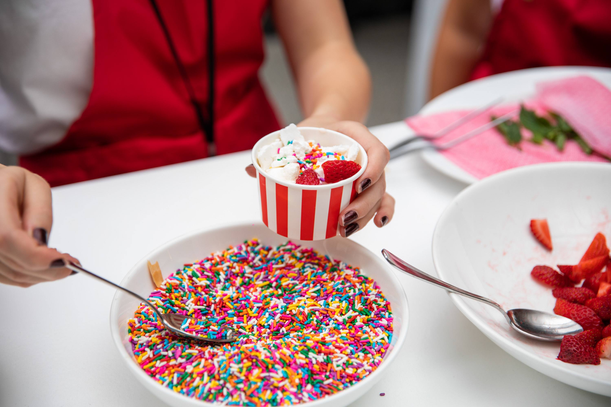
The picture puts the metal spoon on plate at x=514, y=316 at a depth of 16.3 inches.
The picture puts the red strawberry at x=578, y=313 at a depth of 16.4 inches.
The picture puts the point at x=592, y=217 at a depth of 20.3 inches.
